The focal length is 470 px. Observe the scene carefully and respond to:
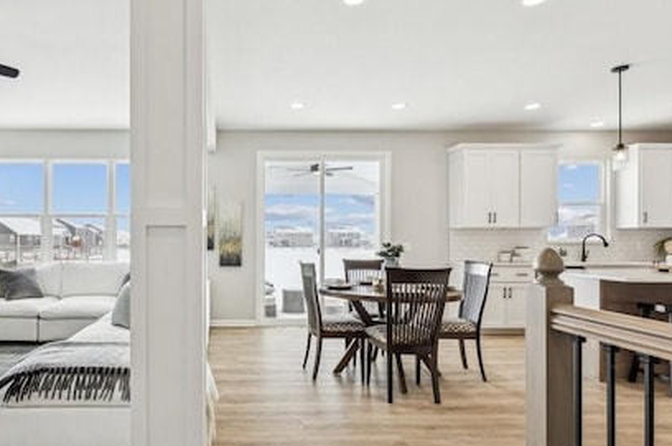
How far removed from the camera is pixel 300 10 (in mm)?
2923

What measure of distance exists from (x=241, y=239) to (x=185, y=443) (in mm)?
4606

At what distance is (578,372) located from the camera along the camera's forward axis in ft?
4.66

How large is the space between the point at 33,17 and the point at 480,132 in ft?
17.4

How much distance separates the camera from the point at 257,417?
284 centimetres

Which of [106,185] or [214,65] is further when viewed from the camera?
[106,185]

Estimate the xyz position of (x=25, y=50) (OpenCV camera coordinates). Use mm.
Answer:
(-2350, -1312, 3268)

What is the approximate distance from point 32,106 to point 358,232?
4.09 metres

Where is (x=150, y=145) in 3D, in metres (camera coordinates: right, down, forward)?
(-0.57, -0.24, 1.37)

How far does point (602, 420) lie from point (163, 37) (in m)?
3.27

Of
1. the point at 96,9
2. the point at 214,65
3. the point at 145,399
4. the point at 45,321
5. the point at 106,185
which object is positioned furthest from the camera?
the point at 106,185

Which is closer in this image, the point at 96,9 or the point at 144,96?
the point at 144,96

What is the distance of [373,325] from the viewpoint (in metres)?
3.74

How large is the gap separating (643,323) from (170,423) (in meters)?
1.28

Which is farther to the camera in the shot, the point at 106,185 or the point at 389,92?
the point at 106,185

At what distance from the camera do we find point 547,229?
21.3 feet

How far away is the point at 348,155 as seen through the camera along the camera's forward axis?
619cm

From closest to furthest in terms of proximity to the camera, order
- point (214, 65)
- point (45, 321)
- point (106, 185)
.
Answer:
point (214, 65) < point (45, 321) < point (106, 185)

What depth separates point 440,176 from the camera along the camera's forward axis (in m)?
6.40

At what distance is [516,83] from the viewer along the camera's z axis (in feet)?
15.2

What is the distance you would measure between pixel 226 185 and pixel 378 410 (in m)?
3.68

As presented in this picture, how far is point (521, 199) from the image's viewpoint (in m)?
6.14

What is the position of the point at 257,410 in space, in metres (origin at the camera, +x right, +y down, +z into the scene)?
(-0.52, 1.22, 2.95)
